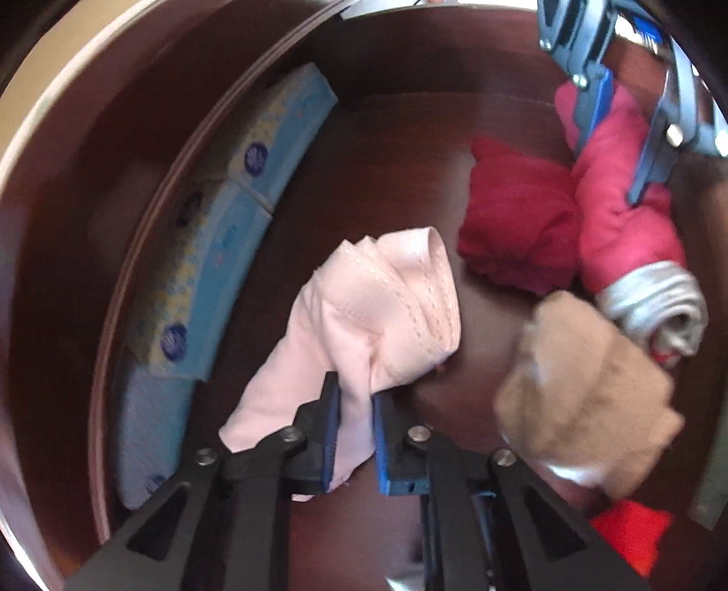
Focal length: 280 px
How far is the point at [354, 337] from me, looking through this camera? Its depth is about 10.5 centimetres.
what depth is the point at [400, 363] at Roughly 10.0 centimetres from the viewpoint.
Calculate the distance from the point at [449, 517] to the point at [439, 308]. They're about 7.6 centimetres apart.
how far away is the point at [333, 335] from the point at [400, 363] I'd say 2.8 centimetres.
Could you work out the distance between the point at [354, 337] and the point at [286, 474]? Around 5.8 centimetres, point to point.
